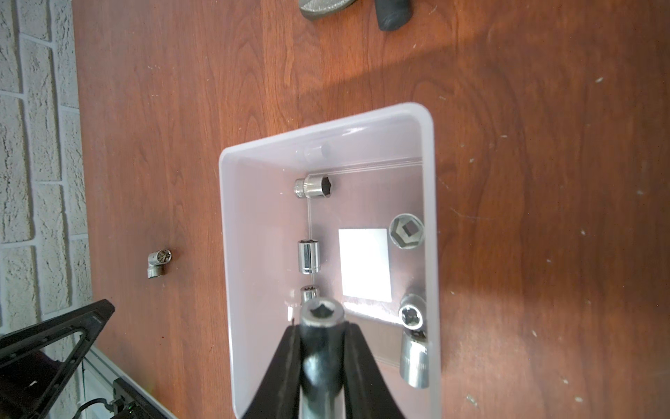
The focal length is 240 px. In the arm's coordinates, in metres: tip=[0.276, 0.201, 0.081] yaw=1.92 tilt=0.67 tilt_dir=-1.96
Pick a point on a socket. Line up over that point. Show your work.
Socket: pixel (322, 314)
Going straight down, the gripper lands at: (380, 284)
Error right in the image ≈ 0.007 m, ignoring height (the point only appears left of the landing spot because of the viewpoint)
Error up in the image ≈ 0.017 m, ignoring height (the point only appears below the landing spot because of the viewpoint)
Image right, in the arm's axes = (cos(yaw), sin(yaw)) = (cos(1.92), sin(1.92)) = (-0.342, 0.940)
Image up, in the arm's axes = (-sin(yaw), cos(yaw)) = (-0.940, -0.342)
Move = error right × image right + error up × image up = 0.007 × (-0.342, 0.940) + 0.017 × (-0.940, -0.342) = (-0.018, 0.001) m
Goal = tip + move = (0.276, 0.201) + (-0.018, 0.001) = (0.258, 0.202) m
Distance to move = √((-0.018)² + 0.001²) = 0.018 m
Lined up already (within 0.02 m)? 0.018 < 0.02, so yes
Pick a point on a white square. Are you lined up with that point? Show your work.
White square: pixel (365, 266)
Going straight down, the gripper lands at: (380, 284)
Error right in the image ≈ -0.010 m
Error up in the image ≈ 0.010 m
Image right, in the arm's axes = (cos(yaw), sin(yaw)) = (cos(1.92), sin(1.92)) = (-0.342, 0.940)
Image up, in the arm's axes = (-sin(yaw), cos(yaw)) = (-0.940, -0.342)
Move = error right × image right + error up × image up = -0.010 × (-0.342, 0.940) + 0.010 × (-0.940, -0.342) = (-0.006, -0.013) m
Goal = tip + move = (0.276, 0.201) + (-0.006, -0.013) = (0.270, 0.188) m
Distance to move = √((-0.006)² + (-0.013)²) = 0.014 m
Lined up (within 0.02 m)? 0.014 < 0.02, so yes
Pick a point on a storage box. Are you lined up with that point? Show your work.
Storage box: pixel (254, 224)
Going straight down, the gripper lands at: (380, 284)
Error right in the image ≈ -0.064 m
Error up in the image ≈ 0.038 m
Image right, in the arm's axes = (cos(yaw), sin(yaw)) = (cos(1.92), sin(1.92)) = (-0.342, 0.940)
Image up, in the arm's axes = (-sin(yaw), cos(yaw)) = (-0.940, -0.342)
Move = error right × image right + error up × image up = -0.064 × (-0.342, 0.940) + 0.038 × (-0.940, -0.342) = (-0.014, -0.073) m
Goal = tip + move = (0.276, 0.201) + (-0.014, -0.073) = (0.262, 0.128) m
Distance to move = √((-0.014)² + (-0.073)²) = 0.074 m
Lined up (within 0.02 m)? 0.074 ≥ 0.02, so no
